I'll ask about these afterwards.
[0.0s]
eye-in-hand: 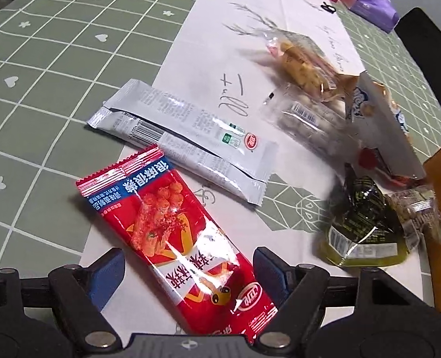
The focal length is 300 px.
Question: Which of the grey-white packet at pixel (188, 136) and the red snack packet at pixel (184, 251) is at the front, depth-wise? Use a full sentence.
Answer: Between the red snack packet at pixel (184, 251) and the grey-white packet at pixel (188, 136), the nearer to the camera turns out to be the red snack packet.

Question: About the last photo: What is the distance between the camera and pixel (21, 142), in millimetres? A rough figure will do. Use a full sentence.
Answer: Pixel (21, 142) lies at roughly 175 mm from the camera.

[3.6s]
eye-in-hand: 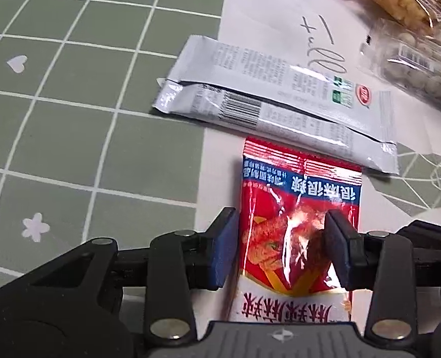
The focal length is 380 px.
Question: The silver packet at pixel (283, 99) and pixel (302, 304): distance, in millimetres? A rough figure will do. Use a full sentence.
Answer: Between the silver packet at pixel (283, 99) and pixel (302, 304), the distance is 112 mm.

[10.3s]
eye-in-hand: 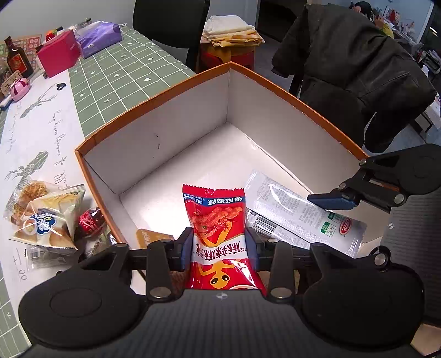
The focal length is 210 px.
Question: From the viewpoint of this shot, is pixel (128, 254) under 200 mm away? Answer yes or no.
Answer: Yes

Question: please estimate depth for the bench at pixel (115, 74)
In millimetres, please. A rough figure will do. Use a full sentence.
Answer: The distance between the lens and the bench at pixel (115, 74) is 411 mm.

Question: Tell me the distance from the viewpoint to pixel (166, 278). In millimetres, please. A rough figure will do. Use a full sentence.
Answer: The distance from the camera to pixel (166, 278) comes out to 67 mm.

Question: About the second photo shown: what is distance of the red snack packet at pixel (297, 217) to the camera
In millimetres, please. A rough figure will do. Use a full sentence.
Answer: The camera sees the red snack packet at pixel (297, 217) at a depth of 153 mm.

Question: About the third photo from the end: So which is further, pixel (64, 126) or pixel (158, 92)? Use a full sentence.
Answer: Of pixel (64, 126) and pixel (158, 92), the one farther from the camera is pixel (158, 92).

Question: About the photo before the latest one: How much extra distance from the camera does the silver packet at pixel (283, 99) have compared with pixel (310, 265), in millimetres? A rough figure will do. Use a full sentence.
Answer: The additional distance from the camera to the silver packet at pixel (283, 99), beyond pixel (310, 265), is 56 mm.

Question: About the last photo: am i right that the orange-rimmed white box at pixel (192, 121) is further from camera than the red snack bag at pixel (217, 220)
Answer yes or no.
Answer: Yes

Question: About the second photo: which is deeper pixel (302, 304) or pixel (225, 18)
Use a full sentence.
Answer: Of pixel (302, 304) and pixel (225, 18), the one farther from the camera is pixel (225, 18).

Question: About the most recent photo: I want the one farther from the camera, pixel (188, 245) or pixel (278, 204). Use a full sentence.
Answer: Of pixel (188, 245) and pixel (278, 204), the one farther from the camera is pixel (278, 204).

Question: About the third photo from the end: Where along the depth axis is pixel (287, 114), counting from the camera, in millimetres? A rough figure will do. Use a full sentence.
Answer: In camera coordinates, pixel (287, 114) has a depth of 266 mm.

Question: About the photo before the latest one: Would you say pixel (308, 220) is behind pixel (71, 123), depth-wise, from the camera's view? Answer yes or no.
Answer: No

